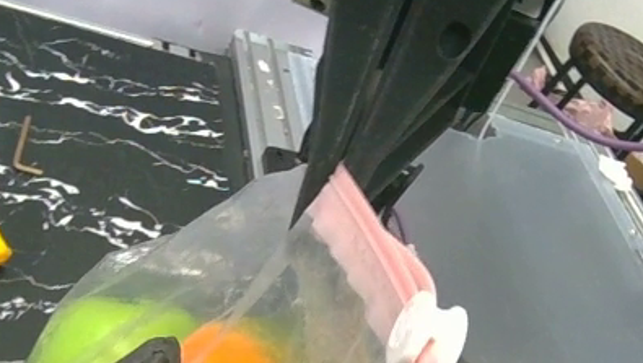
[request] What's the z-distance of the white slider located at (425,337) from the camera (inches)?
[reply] About 5.1 inches from the camera.
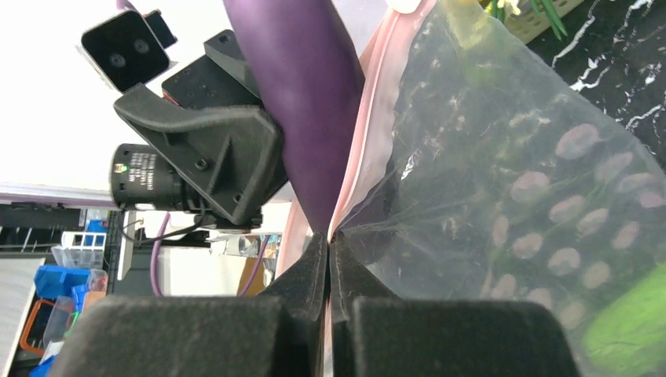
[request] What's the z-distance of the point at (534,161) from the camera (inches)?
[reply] About 13.8 inches from the camera.
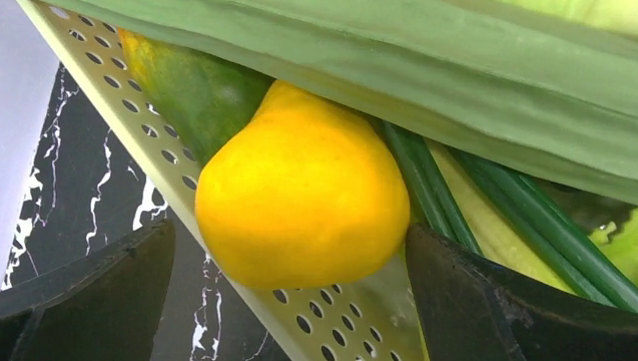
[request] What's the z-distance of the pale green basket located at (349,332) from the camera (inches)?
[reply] About 7.5 inches from the camera.
